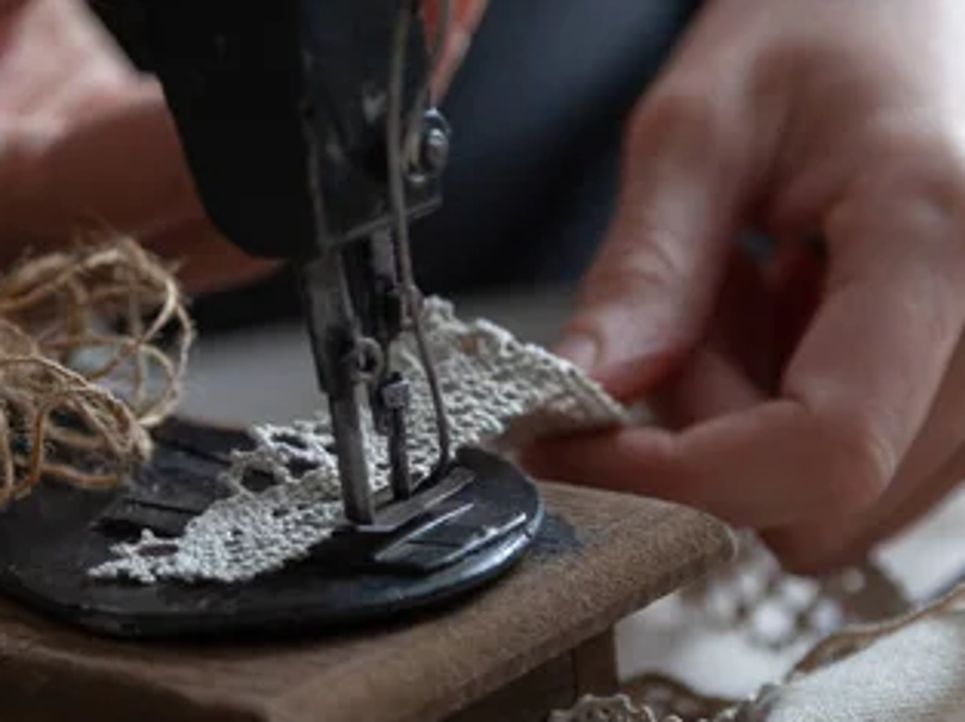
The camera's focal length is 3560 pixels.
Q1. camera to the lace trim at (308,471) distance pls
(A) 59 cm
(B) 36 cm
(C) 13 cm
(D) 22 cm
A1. (A)

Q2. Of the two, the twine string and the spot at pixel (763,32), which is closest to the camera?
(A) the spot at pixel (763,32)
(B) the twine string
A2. (B)

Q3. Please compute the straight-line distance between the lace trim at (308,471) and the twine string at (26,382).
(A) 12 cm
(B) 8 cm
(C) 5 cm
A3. (C)

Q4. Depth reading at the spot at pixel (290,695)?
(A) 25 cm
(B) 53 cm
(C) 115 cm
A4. (B)

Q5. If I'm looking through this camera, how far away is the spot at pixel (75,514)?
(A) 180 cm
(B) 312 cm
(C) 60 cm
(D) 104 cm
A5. (C)

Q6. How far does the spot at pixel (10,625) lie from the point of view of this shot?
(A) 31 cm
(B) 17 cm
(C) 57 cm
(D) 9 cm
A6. (C)

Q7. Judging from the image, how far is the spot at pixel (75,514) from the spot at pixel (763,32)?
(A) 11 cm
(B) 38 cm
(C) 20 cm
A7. (C)

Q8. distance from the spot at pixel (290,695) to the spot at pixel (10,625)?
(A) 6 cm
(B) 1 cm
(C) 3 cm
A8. (A)

